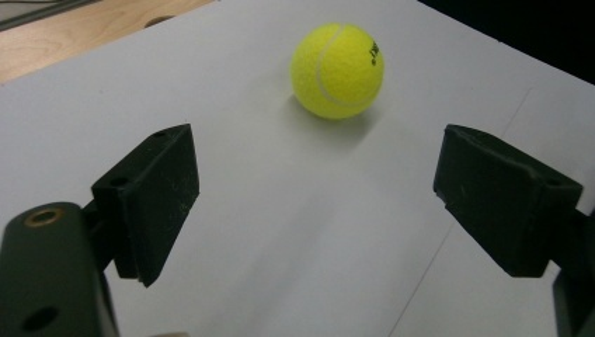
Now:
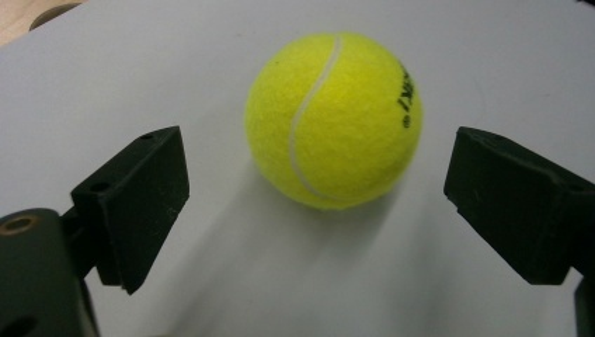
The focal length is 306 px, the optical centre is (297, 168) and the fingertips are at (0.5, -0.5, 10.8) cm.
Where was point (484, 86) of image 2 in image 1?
[433, 80]
